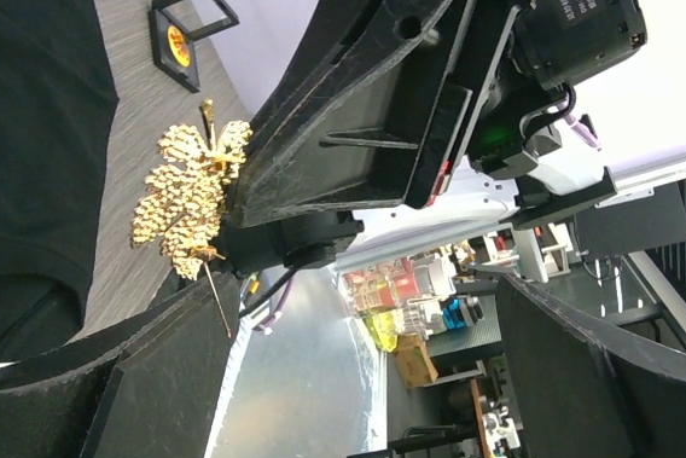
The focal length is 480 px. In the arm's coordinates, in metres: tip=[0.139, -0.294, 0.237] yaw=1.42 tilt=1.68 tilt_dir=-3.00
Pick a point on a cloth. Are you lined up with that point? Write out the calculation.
Cloth: at (52, 88)
Going straight down, the gripper lands: left of the picture
Offset right in the picture ≈ -0.079 m, ignoring height (the point only appears right of the landing spot because of the viewpoint)
Offset up in the picture ≈ 0.223 m
Picture right, in the arm's axes = (cos(yaw), sin(yaw)) = (cos(1.42), sin(1.42)) = (0.150, 0.989)
Picture up, in the arm's axes = (-sin(yaw), cos(yaw)) = (-0.989, 0.150)
Move = offset right × picture right + offset up × picture up = -0.079 × (0.150, 0.989) + 0.223 × (-0.989, 0.150) = (-0.232, -0.045) m
New position = tip + move = (0.139, -0.294) + (-0.232, -0.045) = (-0.093, -0.339) m
Length of the move = √((-0.232)² + (-0.045)²) = 0.236 m
Lined up (within 0.02 m)? 0.236 ≥ 0.02, so no
